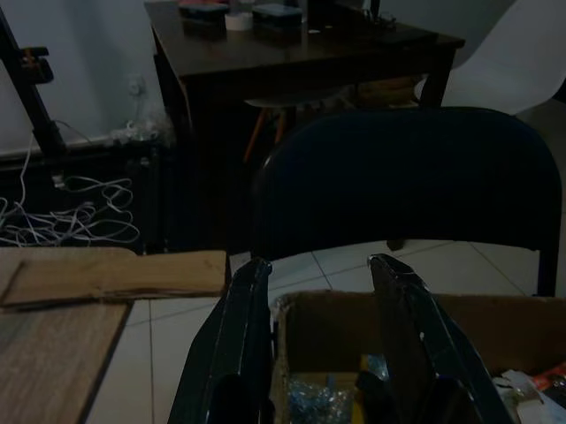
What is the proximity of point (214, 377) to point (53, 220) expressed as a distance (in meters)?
1.62

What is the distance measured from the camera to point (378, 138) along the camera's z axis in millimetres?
493

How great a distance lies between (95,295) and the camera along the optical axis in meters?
0.26

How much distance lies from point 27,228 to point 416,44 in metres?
1.45

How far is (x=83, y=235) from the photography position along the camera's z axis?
4.468 ft

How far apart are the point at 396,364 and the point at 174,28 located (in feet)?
3.91

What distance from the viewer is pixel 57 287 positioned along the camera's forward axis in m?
0.27

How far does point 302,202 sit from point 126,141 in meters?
1.35

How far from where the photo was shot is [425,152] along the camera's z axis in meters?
0.50

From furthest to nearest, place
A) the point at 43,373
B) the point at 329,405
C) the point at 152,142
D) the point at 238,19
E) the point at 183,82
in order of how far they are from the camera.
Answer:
1. the point at 152,142
2. the point at 238,19
3. the point at 183,82
4. the point at 329,405
5. the point at 43,373

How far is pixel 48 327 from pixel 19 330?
0.060 ft

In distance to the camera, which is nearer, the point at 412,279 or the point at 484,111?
the point at 412,279

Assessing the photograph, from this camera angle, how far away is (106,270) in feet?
0.91

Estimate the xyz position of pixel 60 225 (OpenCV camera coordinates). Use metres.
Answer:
(-0.873, 0.048, 1.389)

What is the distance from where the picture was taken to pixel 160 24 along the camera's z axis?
1.11 meters

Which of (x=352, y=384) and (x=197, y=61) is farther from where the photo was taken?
(x=197, y=61)

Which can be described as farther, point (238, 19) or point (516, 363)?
point (238, 19)

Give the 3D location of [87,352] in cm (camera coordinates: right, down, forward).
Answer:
(-13.0, 8.9, 23.3)

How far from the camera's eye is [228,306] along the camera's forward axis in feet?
0.27

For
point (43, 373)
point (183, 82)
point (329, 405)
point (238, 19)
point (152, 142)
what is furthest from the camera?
point (152, 142)

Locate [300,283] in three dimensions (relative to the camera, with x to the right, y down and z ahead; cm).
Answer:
(3.4, 23.2, 120.1)

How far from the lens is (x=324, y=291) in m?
0.46

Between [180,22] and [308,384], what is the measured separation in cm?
110.7
